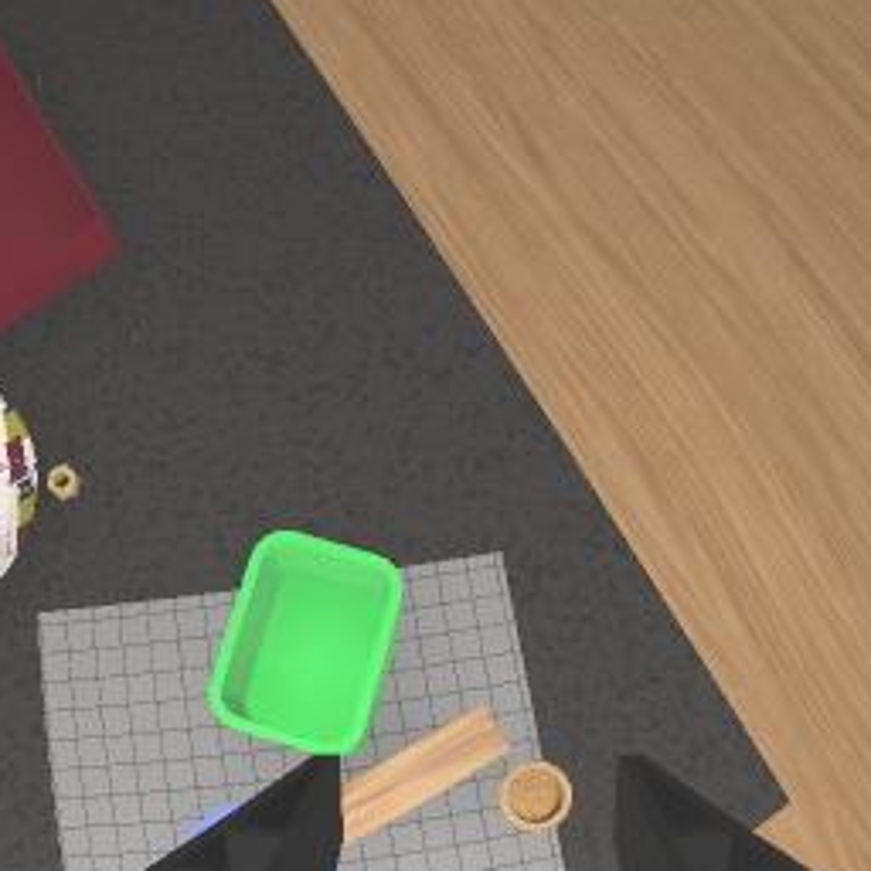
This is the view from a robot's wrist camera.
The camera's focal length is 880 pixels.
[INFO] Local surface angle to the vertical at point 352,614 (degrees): 90
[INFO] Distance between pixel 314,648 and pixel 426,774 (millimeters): 136
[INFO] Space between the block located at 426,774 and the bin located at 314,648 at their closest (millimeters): 14
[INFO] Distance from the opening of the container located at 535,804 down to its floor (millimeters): 13
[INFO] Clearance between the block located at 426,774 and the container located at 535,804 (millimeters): 15
